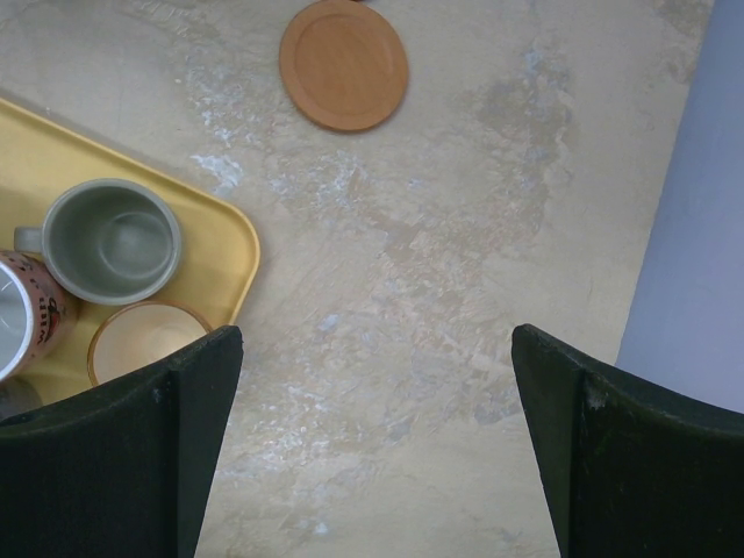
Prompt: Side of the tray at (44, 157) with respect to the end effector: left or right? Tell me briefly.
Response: Easy: left.

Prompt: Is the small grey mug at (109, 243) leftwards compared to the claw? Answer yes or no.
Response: yes

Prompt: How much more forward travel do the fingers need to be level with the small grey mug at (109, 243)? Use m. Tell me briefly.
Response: Roughly 0.112 metres.

